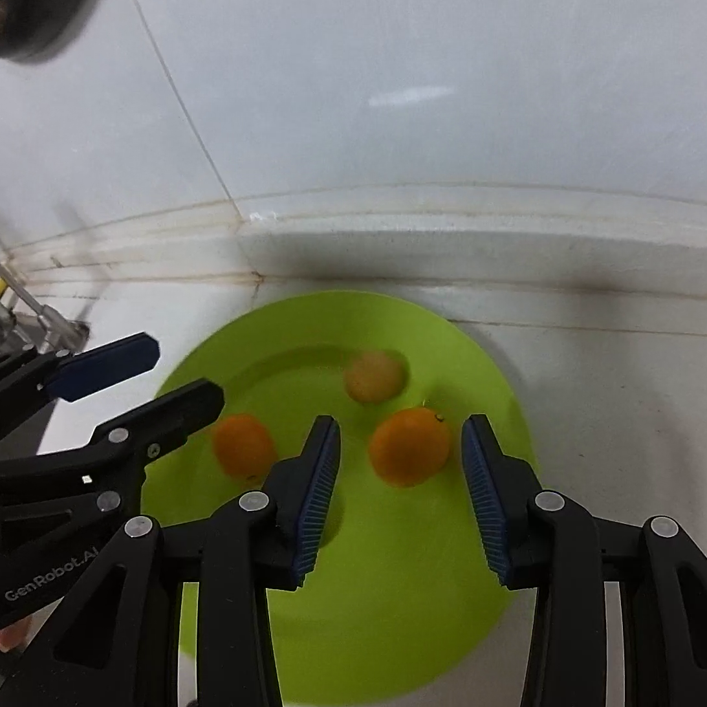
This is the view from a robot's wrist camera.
Up or down in the image: which way must the smaller orange fruit @ column 411, row 444 move to reach the lime green plate @ column 400, row 596?
down
Is the smaller orange fruit @ column 411, row 444 skinnier than 2 inches?
yes
